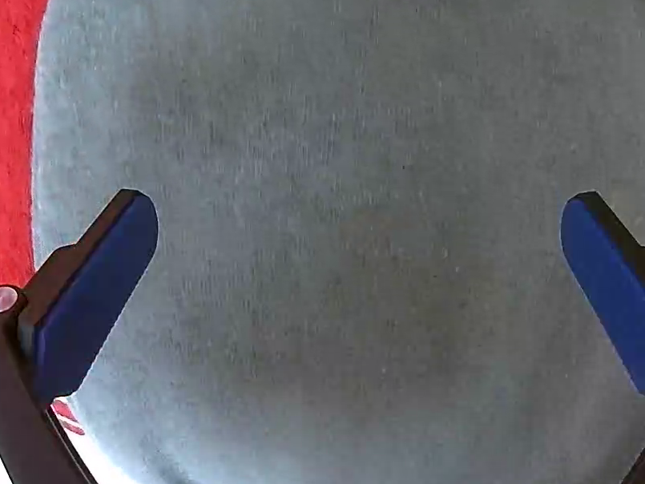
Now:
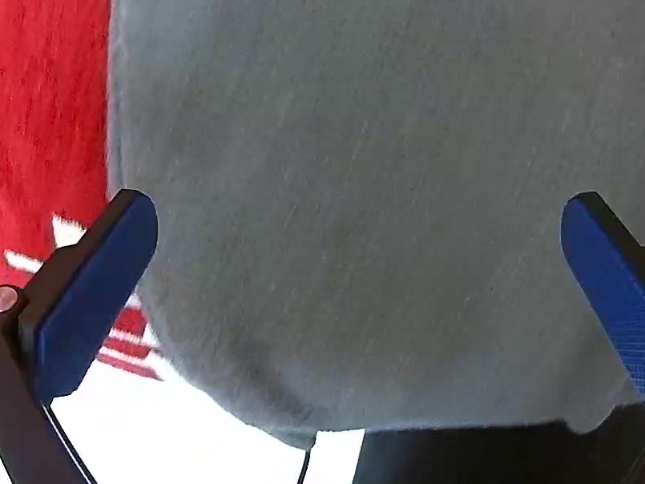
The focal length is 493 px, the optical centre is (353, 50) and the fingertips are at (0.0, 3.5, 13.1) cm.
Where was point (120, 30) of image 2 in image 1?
[38, 219]
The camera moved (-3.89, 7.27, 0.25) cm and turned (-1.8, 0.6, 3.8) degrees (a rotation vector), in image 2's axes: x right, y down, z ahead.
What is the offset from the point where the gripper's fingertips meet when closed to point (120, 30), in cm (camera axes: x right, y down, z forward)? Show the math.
Same point in image 1: (38, 219)
Lens distortion: too large to triangulate
Depth ~ 14.9 cm
Right of the camera ~ -7.6 cm
Down from the camera ~ -0.6 cm
From the fingertips = (right, down, depth) - fingertips = (-7.6, -0.6, 14.9) - (0.0, 3.5, 13.1) = (-7.6, -4.1, 1.8) cm
Between the fingers? no
